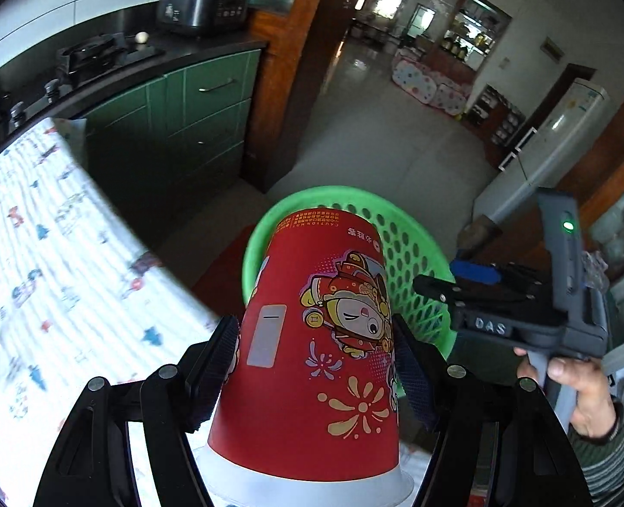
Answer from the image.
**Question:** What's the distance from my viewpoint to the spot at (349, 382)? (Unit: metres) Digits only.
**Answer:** 0.079

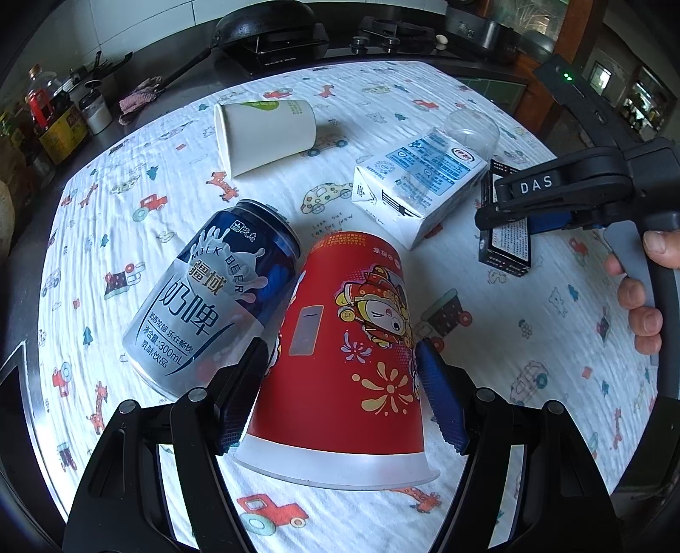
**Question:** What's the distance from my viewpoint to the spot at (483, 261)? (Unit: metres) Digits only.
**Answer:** 0.190

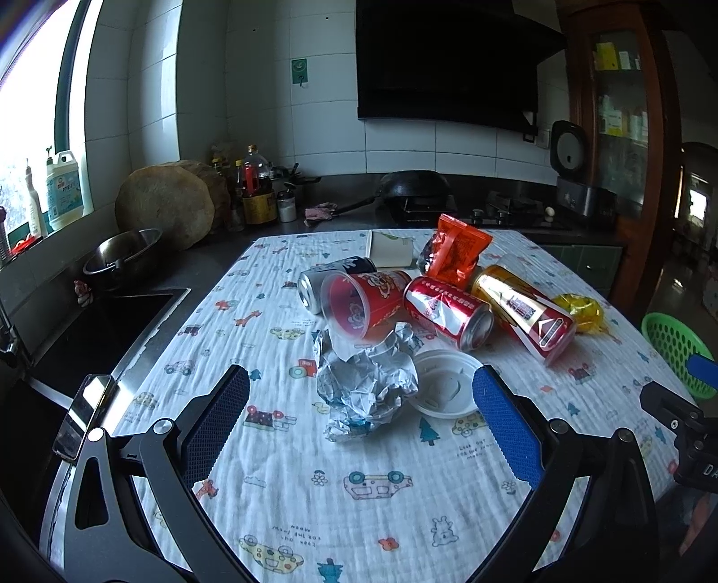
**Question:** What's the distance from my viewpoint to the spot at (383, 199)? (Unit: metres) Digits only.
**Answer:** 1.146

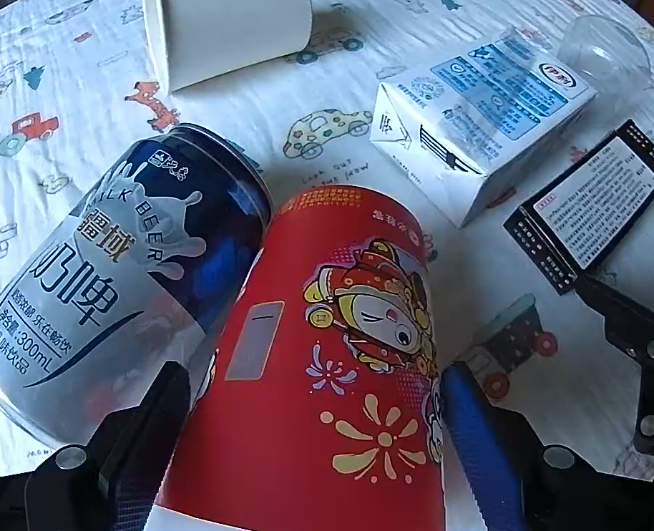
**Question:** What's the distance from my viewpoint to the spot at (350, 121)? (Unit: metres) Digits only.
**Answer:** 0.221

